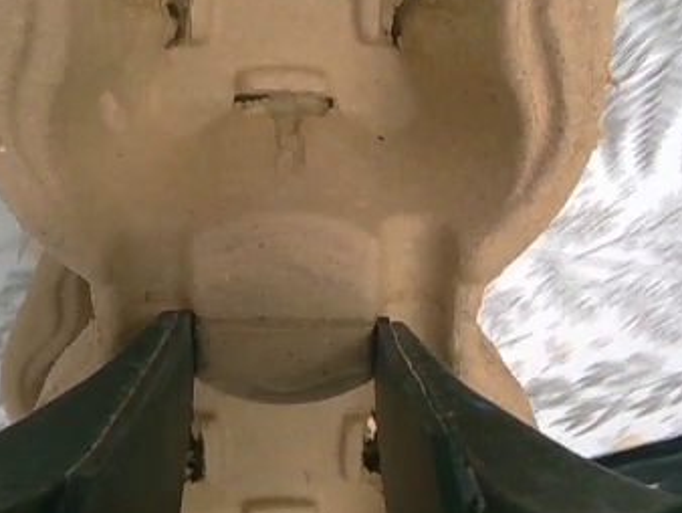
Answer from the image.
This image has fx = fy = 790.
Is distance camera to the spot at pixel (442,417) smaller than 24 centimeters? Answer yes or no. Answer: yes
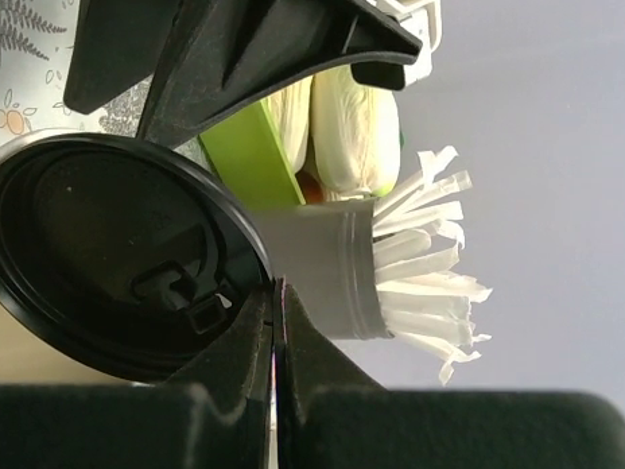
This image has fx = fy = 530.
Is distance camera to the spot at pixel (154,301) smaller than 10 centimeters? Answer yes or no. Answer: no
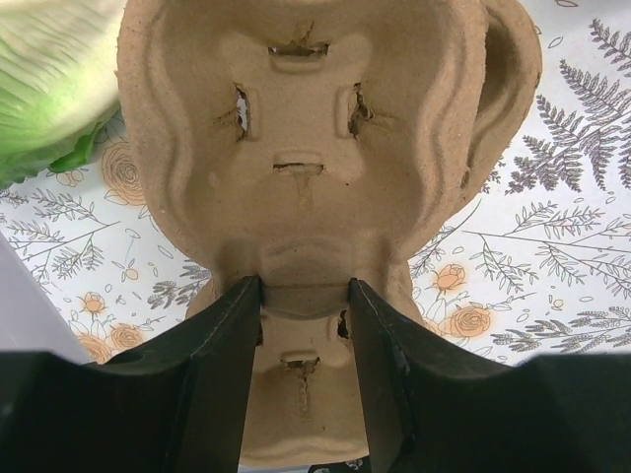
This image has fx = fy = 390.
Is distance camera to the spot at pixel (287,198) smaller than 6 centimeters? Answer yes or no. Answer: no
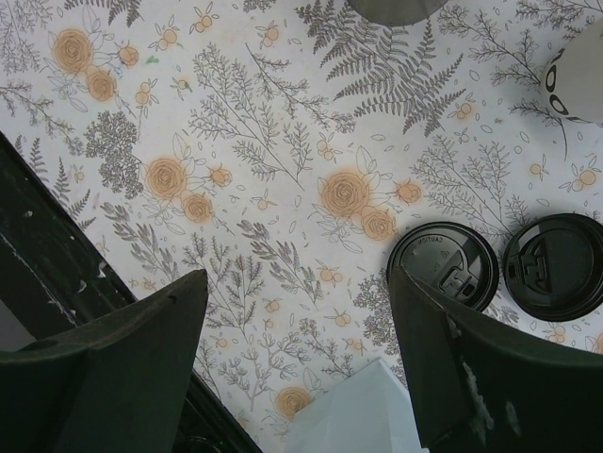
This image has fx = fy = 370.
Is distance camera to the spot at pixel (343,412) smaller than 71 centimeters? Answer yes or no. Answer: yes
